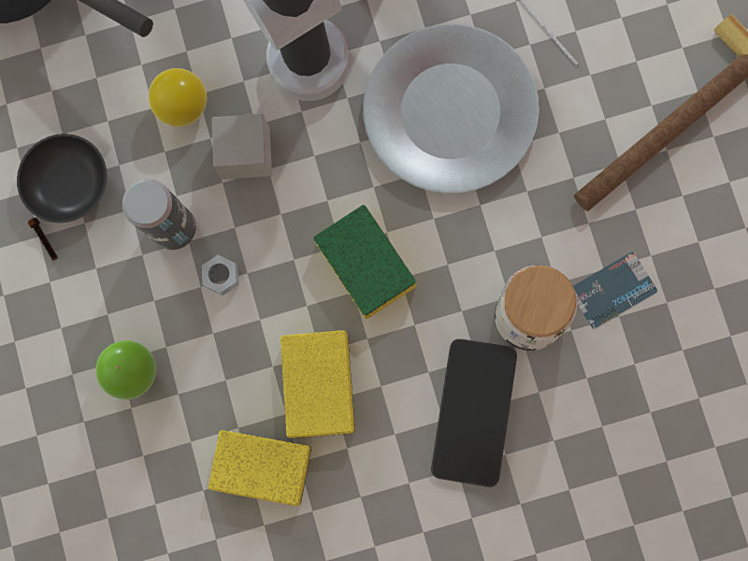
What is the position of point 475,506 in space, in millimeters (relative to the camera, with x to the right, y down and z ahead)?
(112, 250, 1265)

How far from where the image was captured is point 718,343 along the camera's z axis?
1.280 meters

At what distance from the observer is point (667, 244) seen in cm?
130.0

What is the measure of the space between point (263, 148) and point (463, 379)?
13.46 inches

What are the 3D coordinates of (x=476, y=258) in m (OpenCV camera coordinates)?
(0.117, -0.025, 1.308)

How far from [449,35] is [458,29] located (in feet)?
0.041

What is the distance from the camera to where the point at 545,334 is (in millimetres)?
1162

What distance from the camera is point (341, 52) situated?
131.8 centimetres

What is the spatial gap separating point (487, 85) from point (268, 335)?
0.386 metres

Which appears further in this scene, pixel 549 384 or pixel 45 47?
pixel 45 47

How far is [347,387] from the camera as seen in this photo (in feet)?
4.138

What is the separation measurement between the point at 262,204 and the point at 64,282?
247mm

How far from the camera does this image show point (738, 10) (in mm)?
1339

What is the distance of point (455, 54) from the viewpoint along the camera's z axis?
1339 millimetres

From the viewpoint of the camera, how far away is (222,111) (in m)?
1.350

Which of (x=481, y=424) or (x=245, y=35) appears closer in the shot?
(x=481, y=424)

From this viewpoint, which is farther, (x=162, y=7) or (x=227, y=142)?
(x=162, y=7)
